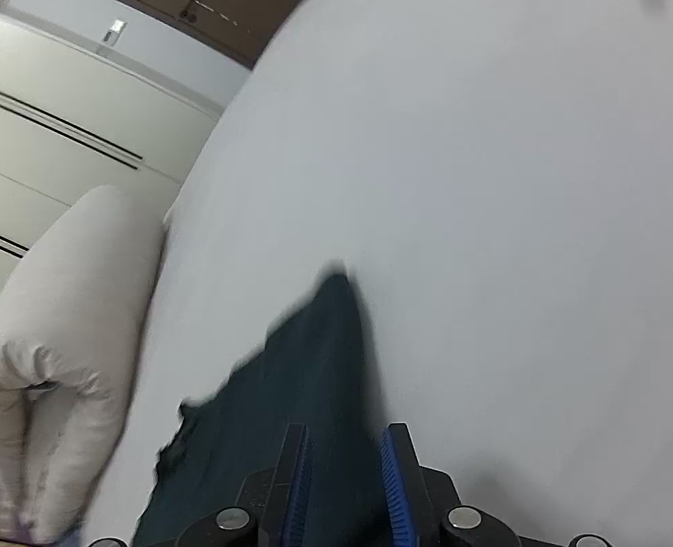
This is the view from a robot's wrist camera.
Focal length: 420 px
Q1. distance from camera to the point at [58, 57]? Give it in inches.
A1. 65.0 in.

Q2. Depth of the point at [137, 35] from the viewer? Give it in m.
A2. 2.034 m.

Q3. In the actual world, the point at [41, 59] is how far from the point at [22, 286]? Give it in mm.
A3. 1710 mm.

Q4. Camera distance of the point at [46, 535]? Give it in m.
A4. 0.851 m.

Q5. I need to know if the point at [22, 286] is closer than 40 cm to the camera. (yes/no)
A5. No.

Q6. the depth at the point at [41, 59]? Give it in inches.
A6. 63.3 in.

